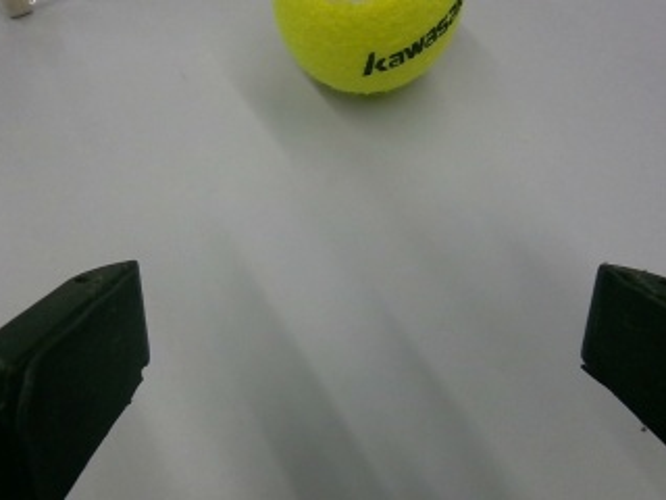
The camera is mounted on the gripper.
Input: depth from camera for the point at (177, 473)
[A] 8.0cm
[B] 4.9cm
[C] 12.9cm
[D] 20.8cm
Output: C
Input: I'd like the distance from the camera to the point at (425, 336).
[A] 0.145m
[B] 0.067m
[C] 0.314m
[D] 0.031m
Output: A
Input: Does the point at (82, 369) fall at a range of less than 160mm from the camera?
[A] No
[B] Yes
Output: B
